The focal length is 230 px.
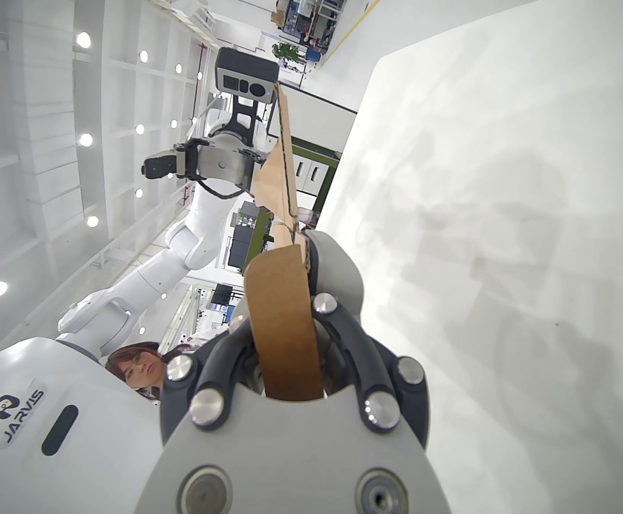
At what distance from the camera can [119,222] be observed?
4.811 metres

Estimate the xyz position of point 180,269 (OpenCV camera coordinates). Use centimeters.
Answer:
(-30.7, 6.9, 55.1)

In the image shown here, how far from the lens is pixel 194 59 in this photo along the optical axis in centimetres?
566.0

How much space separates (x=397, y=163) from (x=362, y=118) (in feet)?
0.778

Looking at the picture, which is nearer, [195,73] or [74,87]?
[74,87]

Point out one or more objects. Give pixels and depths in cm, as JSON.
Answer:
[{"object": "carton", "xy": [284, 317], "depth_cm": 8.2}]

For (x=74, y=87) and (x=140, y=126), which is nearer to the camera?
(x=74, y=87)

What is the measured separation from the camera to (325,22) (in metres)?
4.093

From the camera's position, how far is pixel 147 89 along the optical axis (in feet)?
15.167

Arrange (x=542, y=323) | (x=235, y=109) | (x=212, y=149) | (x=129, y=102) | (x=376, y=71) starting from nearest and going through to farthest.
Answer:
(x=542, y=323) < (x=212, y=149) < (x=235, y=109) < (x=376, y=71) < (x=129, y=102)

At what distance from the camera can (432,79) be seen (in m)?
0.295

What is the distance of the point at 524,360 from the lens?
0.136m

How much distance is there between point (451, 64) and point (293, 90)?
134.9 centimetres

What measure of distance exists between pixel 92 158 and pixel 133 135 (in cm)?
96.2

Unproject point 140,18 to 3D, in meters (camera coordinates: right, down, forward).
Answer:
(-3.130, -4.144, 3.939)

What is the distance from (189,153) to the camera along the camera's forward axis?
258 mm

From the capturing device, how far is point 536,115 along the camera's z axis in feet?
0.517

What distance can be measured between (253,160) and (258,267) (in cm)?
22.7
